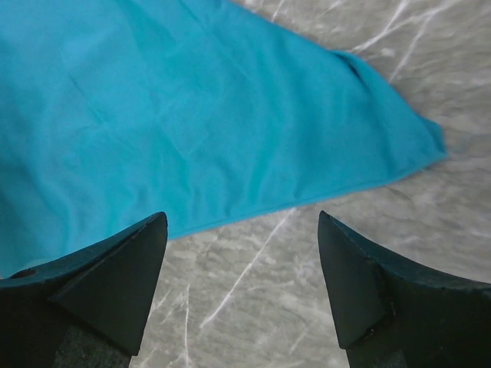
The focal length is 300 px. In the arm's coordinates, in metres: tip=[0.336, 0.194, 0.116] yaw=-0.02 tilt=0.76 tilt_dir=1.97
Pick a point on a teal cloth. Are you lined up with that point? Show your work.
Teal cloth: at (188, 109)
Spot straight below the gripper: (292, 183)
Gap right in the picture ≈ -0.091 m
Gap up in the picture ≈ 0.058 m
Picture right, in the arm's axes = (cos(yaw), sin(yaw)) = (cos(-0.02), sin(-0.02)) = (1.000, -0.020)
Picture up, in the arm's axes = (-sin(yaw), cos(yaw)) = (0.020, 1.000)
Move = gap right * picture right + gap up * picture up = -0.091 * (1.000, -0.020) + 0.058 * (0.020, 1.000) = (-0.090, 0.060) m
Target = tip + move = (0.336, 0.194) + (-0.090, 0.060) = (0.246, 0.254) m
Distance to move = sqrt((-0.090)^2 + 0.060^2) = 0.108 m
Lined up (within 0.02 m)? 0.108 >= 0.02, so no
